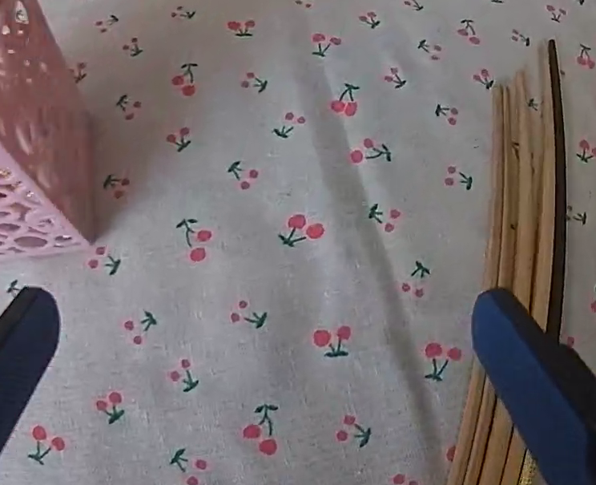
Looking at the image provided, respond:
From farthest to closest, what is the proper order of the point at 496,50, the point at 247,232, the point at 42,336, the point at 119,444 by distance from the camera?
the point at 496,50 → the point at 247,232 → the point at 119,444 → the point at 42,336

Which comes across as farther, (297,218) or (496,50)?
(496,50)

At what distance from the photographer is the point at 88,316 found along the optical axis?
175mm

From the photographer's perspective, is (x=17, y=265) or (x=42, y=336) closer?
(x=42, y=336)

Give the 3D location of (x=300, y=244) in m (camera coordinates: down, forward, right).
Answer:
(0.001, 0.190, 0.001)

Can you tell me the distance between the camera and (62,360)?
0.551ft

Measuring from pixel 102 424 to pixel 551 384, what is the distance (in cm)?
14.7

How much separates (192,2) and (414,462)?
0.233 meters

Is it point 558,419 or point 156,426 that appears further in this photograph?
point 156,426

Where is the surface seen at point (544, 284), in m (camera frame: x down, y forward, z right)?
(0.020, 0.183, 0.100)

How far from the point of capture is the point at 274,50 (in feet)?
0.725

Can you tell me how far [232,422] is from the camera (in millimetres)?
166

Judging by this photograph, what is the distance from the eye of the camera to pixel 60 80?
162mm

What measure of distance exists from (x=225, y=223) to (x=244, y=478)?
0.320 ft

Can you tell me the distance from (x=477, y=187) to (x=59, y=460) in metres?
0.200

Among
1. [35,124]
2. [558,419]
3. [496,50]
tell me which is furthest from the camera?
[496,50]

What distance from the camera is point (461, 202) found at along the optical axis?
0.657 ft

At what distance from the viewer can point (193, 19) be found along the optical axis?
0.223 meters

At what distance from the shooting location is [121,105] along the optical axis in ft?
0.675

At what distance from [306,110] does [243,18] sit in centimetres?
6.3

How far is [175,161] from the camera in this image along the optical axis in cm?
19.9

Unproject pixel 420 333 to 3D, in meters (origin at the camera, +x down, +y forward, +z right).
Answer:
(0.035, 0.181, 0.046)

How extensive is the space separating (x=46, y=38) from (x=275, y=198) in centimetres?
10.8
